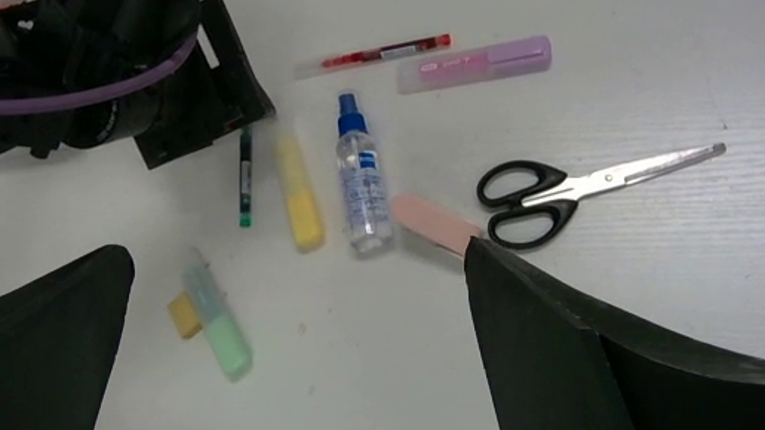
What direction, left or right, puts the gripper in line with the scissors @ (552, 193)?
Right, I think.
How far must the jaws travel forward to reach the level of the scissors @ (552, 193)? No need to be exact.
0.17m forward.
